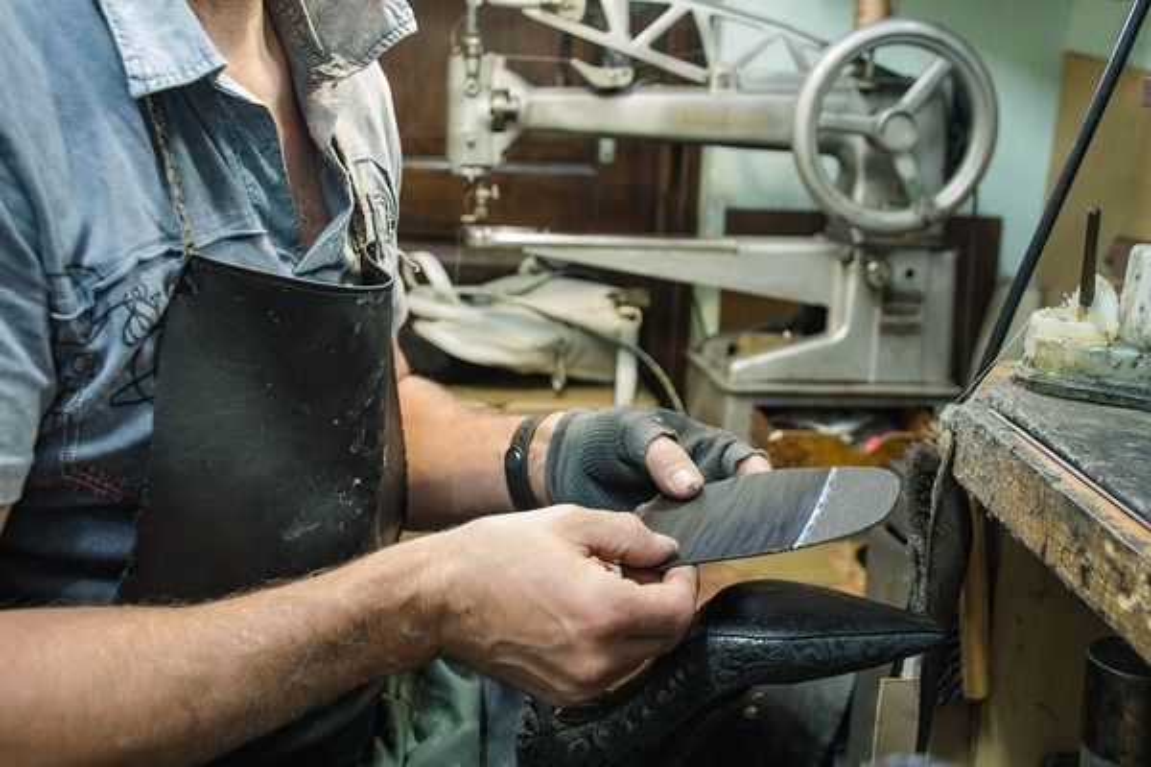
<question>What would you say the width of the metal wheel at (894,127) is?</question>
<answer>roughly 21 cm</answer>
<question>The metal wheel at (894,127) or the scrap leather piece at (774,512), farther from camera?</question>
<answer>the metal wheel</answer>
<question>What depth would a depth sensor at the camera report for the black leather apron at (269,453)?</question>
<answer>roughly 112 cm</answer>
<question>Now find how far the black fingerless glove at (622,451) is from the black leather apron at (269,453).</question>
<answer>roughly 26 cm</answer>
